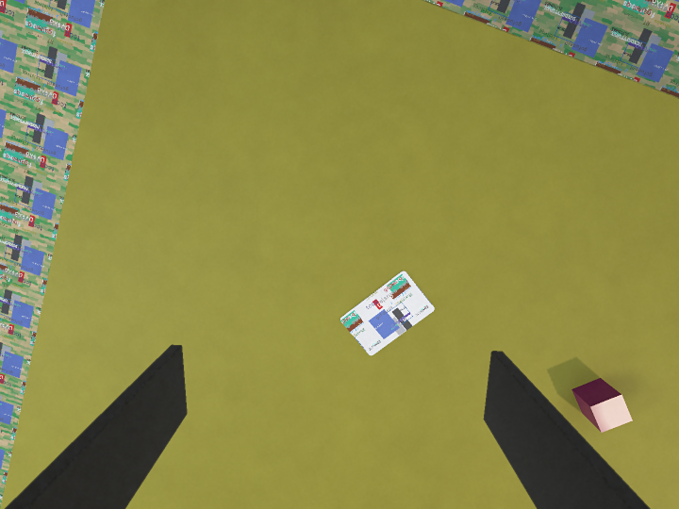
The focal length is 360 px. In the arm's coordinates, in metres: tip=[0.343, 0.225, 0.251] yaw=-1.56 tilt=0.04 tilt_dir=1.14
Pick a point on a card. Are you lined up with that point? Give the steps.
Card: at (387, 313)
Spot straight below the gripper: (349, 243)
Error right in the image ≈ 0.042 m
Error up in the image ≈ -0.073 m
Image right, in the arm's axes = (cos(yaw), sin(yaw)) = (cos(-1.56), sin(-1.56)) = (0.011, -1.000)
Image up, in the arm's axes = (-sin(yaw), cos(yaw)) = (1.000, 0.011)
Move = error right · image right + error up · image up = 0.042 · (0.011, -1.000) + (-0.073) · (1.000, 0.011) = (-0.073, -0.043) m
Target = tip + move = (0.343, 0.225) + (-0.073, -0.043) = (0.270, 0.182) m
Distance to move = √((-0.073)² + (-0.043)²) = 0.085 m
Lined up (within 0.02 m)? 0.085 ≥ 0.02, so no
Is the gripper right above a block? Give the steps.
Block: at (602, 404)
Spot straight below the gripper: (349, 243)
Error right in the image ≈ 0.253 m
Error up in the image ≈ -0.149 m
Image right, in the arm's axes = (cos(yaw), sin(yaw)) = (cos(-1.56), sin(-1.56)) = (0.011, -1.000)
Image up, in the arm's axes = (-sin(yaw), cos(yaw)) = (1.000, 0.011)
Move = error right · image right + error up · image up = 0.253 · (0.011, -1.000) + (-0.149) · (1.000, 0.011) = (-0.146, -0.255) m
Target = tip + move = (0.343, 0.225) + (-0.146, -0.255) = (0.197, -0.030) m
Distance to move = √((-0.146)² + (-0.255)²) = 0.294 m
Lined up (within 0.02 m)? 0.294 ≥ 0.02, so no
